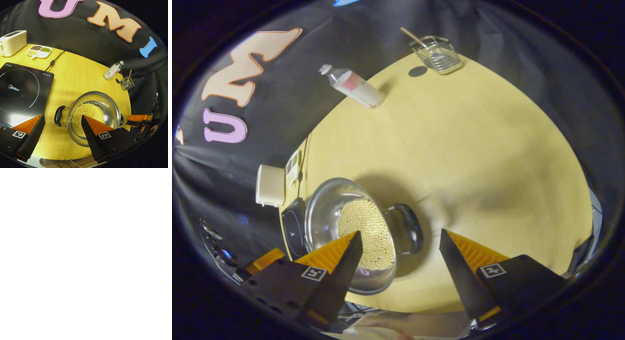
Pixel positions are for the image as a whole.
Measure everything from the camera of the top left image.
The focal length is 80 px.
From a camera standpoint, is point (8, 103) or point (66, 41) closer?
point (8, 103)

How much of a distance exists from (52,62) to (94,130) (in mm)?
393

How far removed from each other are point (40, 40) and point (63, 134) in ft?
2.34

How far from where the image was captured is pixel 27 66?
30.4 centimetres

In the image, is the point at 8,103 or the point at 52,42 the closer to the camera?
the point at 8,103

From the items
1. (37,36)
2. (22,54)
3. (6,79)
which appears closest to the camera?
(6,79)

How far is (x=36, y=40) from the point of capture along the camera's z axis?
0.42 m

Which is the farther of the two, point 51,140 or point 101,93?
point 101,93

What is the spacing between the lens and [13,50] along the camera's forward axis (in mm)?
257

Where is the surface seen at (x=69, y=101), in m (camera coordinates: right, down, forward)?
(-0.062, 0.085, 0.315)

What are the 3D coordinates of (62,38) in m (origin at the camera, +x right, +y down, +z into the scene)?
(-0.131, -0.383, 0.439)

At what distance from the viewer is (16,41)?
23.1 centimetres

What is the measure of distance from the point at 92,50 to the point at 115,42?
0.678 ft

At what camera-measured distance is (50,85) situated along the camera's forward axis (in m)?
0.26

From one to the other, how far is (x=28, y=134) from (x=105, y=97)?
12.81 inches

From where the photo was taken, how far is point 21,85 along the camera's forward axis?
7.79 inches

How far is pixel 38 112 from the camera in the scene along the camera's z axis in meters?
0.18

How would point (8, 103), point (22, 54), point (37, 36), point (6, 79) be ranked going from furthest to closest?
point (37, 36) > point (22, 54) > point (6, 79) > point (8, 103)

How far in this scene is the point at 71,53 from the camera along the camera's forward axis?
555 millimetres

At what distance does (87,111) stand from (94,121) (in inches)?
7.90

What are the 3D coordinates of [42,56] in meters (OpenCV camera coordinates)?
(-0.240, -0.198, 0.376)

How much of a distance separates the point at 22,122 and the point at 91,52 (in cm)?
63.5

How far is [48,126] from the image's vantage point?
0.21m
